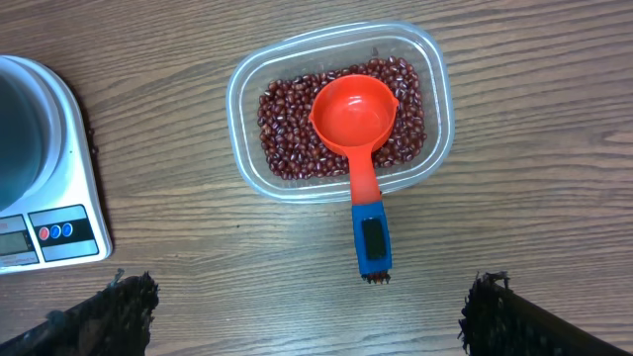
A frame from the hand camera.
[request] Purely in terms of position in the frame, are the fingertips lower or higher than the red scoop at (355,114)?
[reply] The fingertips are lower in the frame.
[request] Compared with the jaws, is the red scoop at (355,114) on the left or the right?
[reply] Confirmed: right.
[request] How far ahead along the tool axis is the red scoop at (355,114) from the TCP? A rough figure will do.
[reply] Looks like 8 in.
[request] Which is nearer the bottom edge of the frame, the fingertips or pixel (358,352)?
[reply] Pixel (358,352) is closer to the bottom edge than the fingertips.
